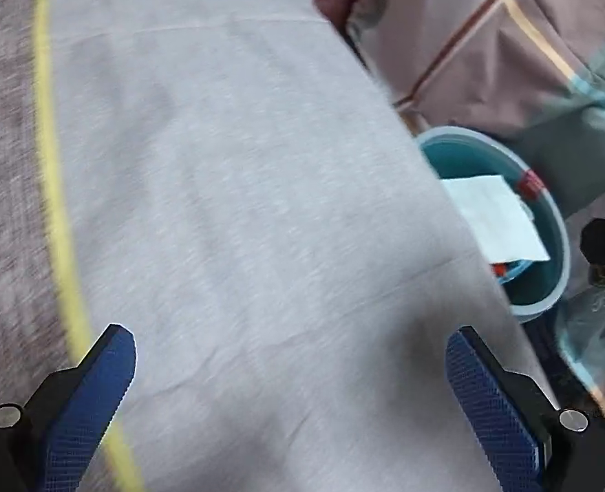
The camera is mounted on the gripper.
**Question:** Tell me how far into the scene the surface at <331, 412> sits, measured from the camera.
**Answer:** The depth is 19.6cm.

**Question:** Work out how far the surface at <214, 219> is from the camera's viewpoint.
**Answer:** Somewhere near 22.6cm.

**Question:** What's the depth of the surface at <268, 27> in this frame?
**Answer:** Close to 32.6cm.

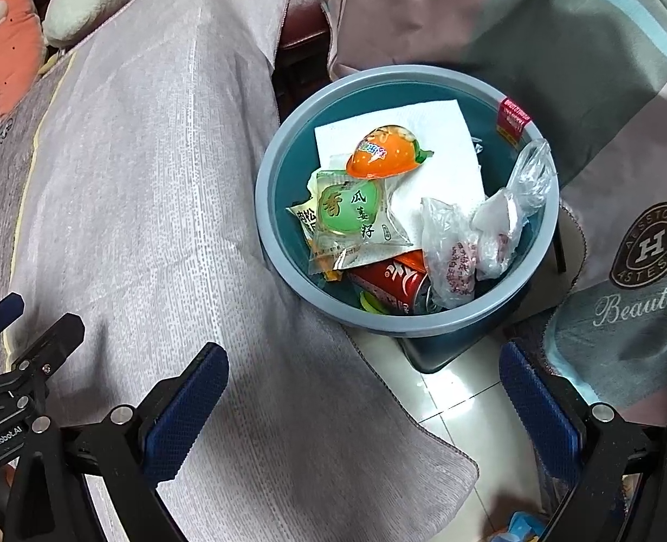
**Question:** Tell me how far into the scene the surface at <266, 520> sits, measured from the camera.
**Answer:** The depth is 13.0cm.

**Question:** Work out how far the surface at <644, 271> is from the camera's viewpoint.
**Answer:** Somewhere near 14.2cm.

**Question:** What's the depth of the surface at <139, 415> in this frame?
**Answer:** Close to 7.0cm.

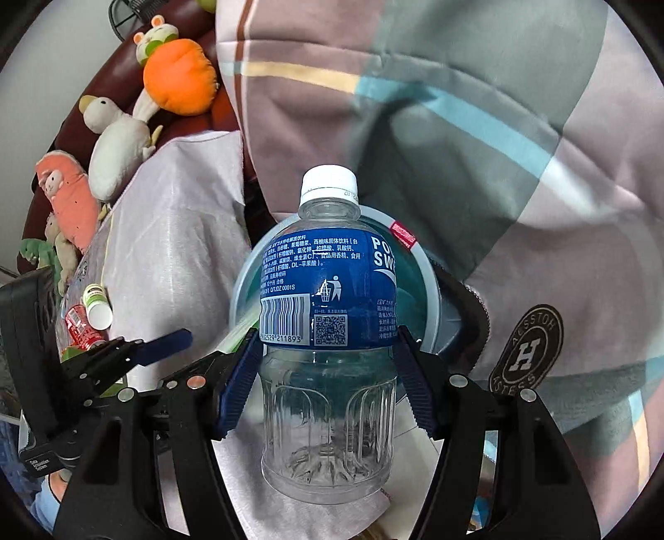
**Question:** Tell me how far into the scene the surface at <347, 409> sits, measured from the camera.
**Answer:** The depth is 8.8cm.

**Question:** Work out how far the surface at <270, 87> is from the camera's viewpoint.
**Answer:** Somewhere near 19.7cm.

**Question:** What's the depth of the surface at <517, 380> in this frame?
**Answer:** Close to 12.7cm.

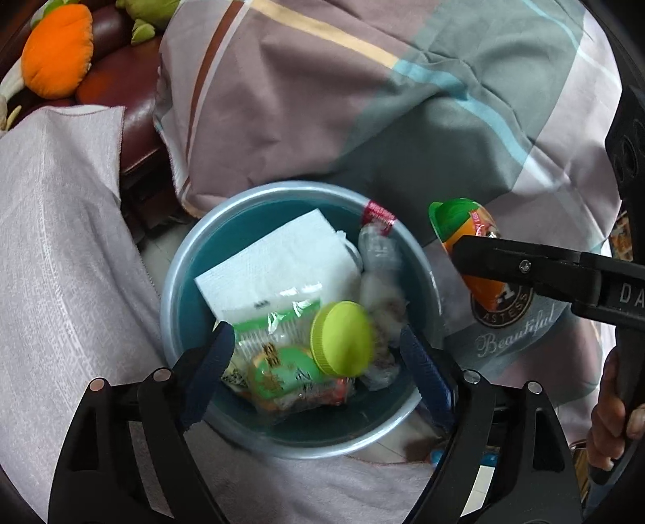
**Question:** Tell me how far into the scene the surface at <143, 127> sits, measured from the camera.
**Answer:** The depth is 27.2cm.

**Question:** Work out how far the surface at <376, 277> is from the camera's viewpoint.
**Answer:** Somewhere near 21.0cm.

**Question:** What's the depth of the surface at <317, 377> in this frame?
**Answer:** Close to 15.4cm.

